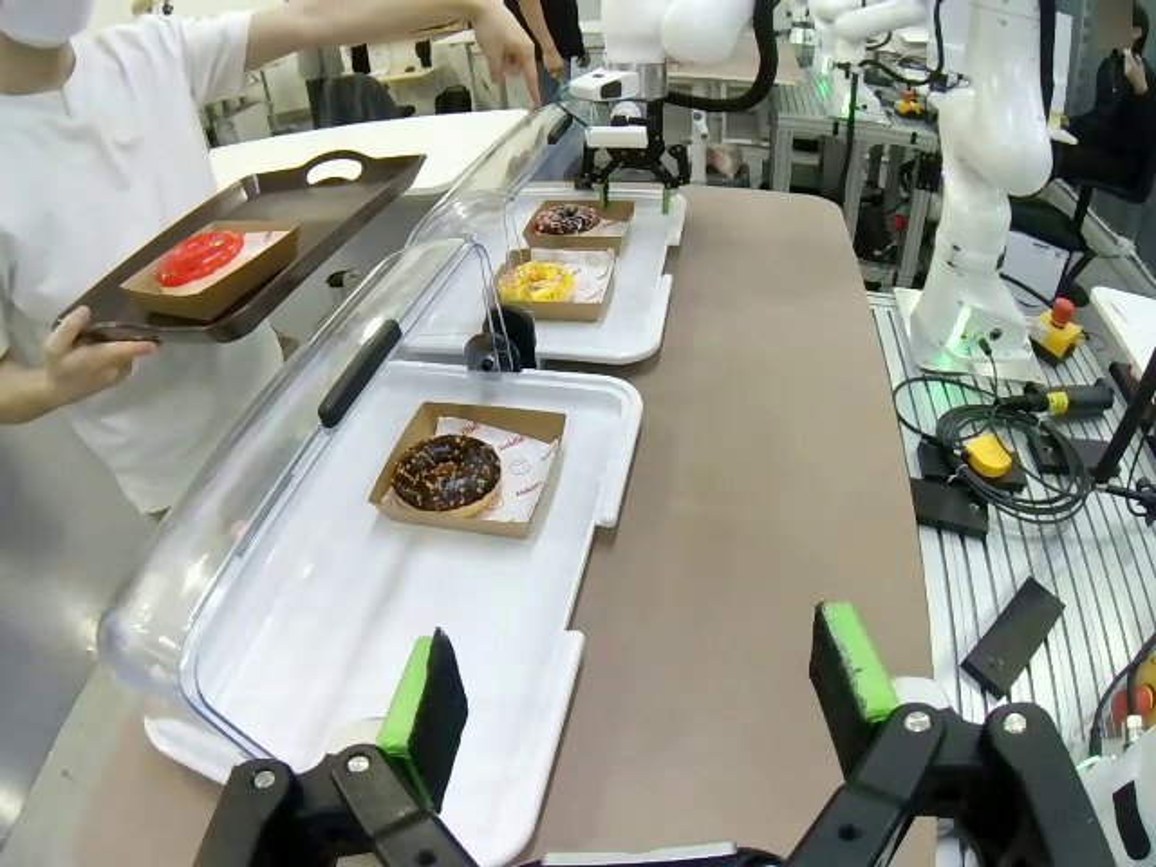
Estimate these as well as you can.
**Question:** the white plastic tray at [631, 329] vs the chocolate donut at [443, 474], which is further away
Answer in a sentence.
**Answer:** The white plastic tray is further.

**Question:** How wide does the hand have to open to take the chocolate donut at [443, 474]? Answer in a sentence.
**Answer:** I'd say 8.8 cm.

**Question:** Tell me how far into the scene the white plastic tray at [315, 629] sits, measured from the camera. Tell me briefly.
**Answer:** Approximately 46.3 cm.

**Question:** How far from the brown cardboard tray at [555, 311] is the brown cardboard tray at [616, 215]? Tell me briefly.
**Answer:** Around 29.2 cm, point to point.

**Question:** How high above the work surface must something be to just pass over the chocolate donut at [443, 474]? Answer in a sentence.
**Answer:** It reaches 3.6 cm.

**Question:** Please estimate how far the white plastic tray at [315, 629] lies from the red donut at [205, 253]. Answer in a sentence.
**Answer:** My estimate is 32.9 cm.

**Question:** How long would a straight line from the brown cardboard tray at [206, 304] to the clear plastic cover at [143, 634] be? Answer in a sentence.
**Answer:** It comes to 29.3 cm.

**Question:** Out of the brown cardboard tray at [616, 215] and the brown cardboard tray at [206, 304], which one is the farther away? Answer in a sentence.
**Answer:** I'd go with the brown cardboard tray at [616, 215].

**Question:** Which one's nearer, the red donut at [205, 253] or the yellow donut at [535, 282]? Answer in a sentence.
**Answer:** The red donut is closest.

